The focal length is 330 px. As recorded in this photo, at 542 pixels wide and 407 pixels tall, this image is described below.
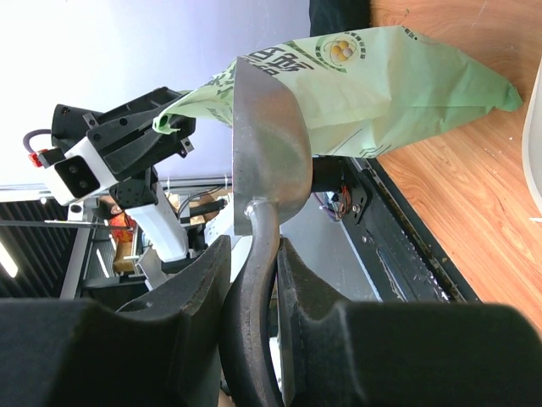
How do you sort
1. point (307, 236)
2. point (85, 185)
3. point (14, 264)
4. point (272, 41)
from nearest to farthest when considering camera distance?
point (85, 185) < point (272, 41) < point (307, 236) < point (14, 264)

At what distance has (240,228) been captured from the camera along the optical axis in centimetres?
15.2

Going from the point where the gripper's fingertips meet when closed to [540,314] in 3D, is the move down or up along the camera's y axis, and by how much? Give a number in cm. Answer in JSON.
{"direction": "down", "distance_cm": 7.3}

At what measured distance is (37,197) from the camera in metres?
0.84

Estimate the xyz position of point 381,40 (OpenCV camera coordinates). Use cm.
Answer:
(8.0, -11.4, 23.2)

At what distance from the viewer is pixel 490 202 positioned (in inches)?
12.07

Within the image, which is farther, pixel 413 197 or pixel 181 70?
pixel 181 70

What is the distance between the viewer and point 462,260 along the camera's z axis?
0.34 m

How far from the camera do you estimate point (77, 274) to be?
13.663 ft

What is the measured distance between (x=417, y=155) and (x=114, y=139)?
34.8cm

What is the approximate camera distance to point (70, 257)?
13.956ft

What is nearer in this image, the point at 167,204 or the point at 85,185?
the point at 85,185

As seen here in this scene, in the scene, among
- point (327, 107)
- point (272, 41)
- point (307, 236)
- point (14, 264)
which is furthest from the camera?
point (14, 264)

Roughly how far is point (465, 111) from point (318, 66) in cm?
13.1

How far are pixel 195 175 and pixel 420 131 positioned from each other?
734 millimetres

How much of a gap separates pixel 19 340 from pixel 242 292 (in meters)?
0.08

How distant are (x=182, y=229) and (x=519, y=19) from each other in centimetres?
55.4

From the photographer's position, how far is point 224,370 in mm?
93

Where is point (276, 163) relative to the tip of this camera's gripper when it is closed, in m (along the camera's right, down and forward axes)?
(0.010, -0.037, 0.000)

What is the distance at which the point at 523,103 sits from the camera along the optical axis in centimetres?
27.1

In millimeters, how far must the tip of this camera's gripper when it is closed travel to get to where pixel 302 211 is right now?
697

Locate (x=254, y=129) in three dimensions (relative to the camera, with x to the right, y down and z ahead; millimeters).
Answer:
(-6, -32, 147)

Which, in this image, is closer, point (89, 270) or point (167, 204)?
point (167, 204)

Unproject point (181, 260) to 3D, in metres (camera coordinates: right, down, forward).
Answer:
(-0.170, 0.117, 0.646)

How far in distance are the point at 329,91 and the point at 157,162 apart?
23.2 centimetres

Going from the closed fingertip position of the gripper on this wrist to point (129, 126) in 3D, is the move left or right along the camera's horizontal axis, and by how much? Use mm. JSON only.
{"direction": "left", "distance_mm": 136}

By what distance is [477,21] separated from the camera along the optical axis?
30.9cm
